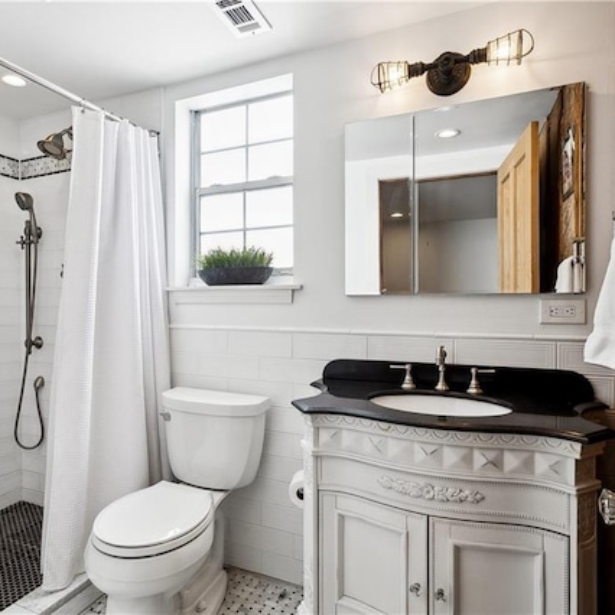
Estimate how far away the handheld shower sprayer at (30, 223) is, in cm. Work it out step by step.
Edge pixels: (23, 192), (30, 245)
True size: about 30.9 cm
Size in pixels = sqrt((30 - 23)^2 + (245 - 192)^2) = 53 px
Focal length: about 460 px
Distance from the camera = focal length * true size / size in pixels = 460 * 30.9 / 53 = 268.2 cm
